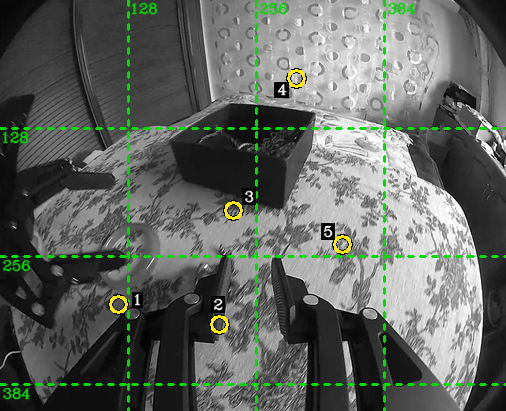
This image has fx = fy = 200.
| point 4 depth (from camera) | 63.9 in |
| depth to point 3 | 7.4 in |
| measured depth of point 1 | 4.8 in |
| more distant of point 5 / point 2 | point 5 |
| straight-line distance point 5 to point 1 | 7.8 in |
